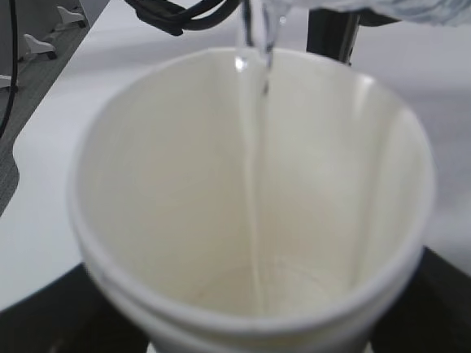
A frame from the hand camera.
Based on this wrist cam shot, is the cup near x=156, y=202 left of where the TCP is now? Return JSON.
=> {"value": true}
